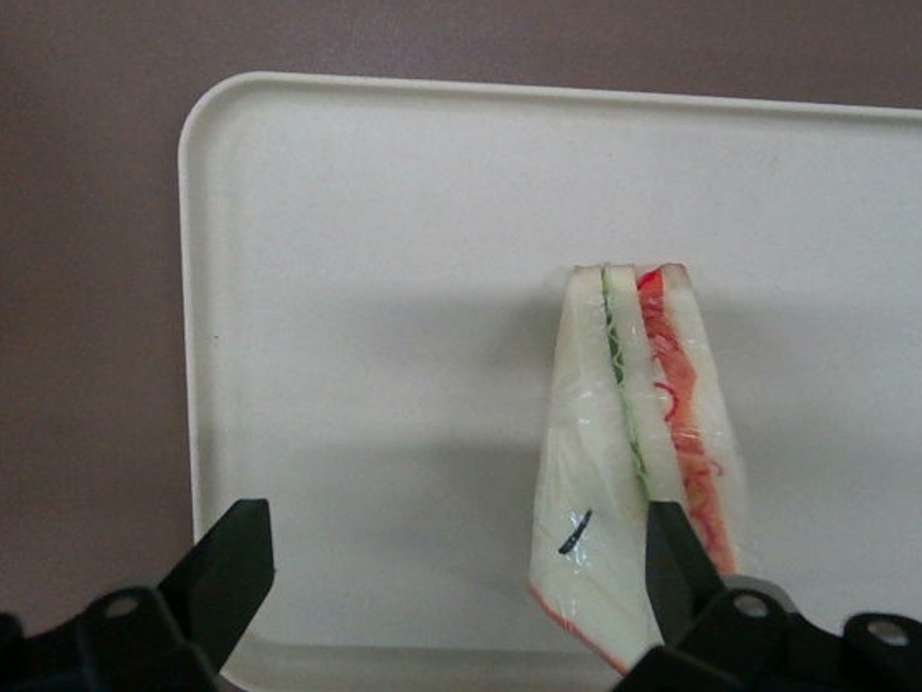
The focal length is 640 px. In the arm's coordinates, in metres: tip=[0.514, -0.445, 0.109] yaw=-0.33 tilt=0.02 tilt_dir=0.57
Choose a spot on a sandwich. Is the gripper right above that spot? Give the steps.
Sandwich: pixel (629, 430)
Spot straight below the gripper: (478, 390)
Error right in the image ≈ 0.050 m
Error up in the image ≈ 0.008 m (measured in the arm's xy plane; from this camera angle, the point appears below the landing spot)
Image right, in the arm's axes = (cos(yaw), sin(yaw)) = (cos(-0.33), sin(-0.33)) = (0.946, -0.324)
Image up, in the arm's axes = (-sin(yaw), cos(yaw)) = (0.324, 0.946)
Move = error right × image right + error up × image up = 0.050 × (0.946, -0.324) + 0.008 × (0.324, 0.946) = (0.050, -0.009) m
Goal = tip + move = (0.514, -0.445) + (0.050, -0.009) = (0.564, -0.454) m
Length of the move = √(0.050² + (-0.009)²) = 0.051 m
Lined up (within 0.02 m)? 0.051 ≥ 0.02, so no
